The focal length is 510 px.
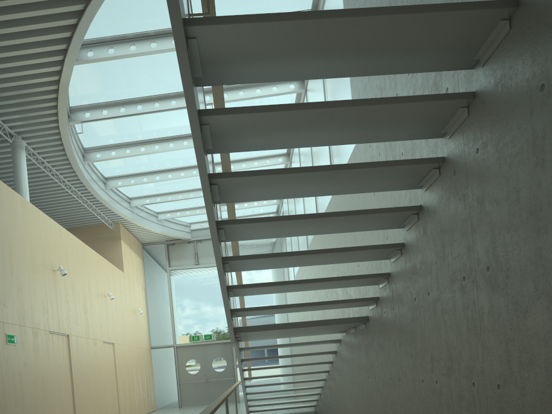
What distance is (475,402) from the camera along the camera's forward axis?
9.60 feet

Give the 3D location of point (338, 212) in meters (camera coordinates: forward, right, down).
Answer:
(3.90, 0.46, 0.04)

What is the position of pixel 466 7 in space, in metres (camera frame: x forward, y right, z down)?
(2.68, 0.86, -0.85)

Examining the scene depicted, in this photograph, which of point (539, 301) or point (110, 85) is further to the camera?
point (110, 85)

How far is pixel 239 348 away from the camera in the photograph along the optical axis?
7.07m

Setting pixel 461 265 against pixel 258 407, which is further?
pixel 258 407

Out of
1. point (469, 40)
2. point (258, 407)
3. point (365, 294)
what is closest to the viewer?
point (469, 40)

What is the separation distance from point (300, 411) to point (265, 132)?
9.35 meters

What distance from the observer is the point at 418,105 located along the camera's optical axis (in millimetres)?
3125

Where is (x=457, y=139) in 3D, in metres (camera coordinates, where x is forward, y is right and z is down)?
(3.33, 1.09, -0.38)

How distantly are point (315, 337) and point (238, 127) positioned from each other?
7651 millimetres

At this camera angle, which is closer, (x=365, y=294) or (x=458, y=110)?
(x=458, y=110)

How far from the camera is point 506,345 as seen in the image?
8.57ft

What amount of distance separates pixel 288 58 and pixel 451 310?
5.93 feet

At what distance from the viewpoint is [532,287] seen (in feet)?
7.89

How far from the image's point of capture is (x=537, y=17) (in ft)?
8.29

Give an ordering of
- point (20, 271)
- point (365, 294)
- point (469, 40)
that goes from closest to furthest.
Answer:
point (469, 40)
point (365, 294)
point (20, 271)

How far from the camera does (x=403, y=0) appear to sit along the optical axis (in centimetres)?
439

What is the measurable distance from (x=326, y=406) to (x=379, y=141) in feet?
22.8

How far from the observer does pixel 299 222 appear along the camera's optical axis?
394 centimetres

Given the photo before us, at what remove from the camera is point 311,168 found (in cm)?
347

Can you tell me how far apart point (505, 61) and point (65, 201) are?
458 inches

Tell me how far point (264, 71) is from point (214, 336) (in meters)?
14.9
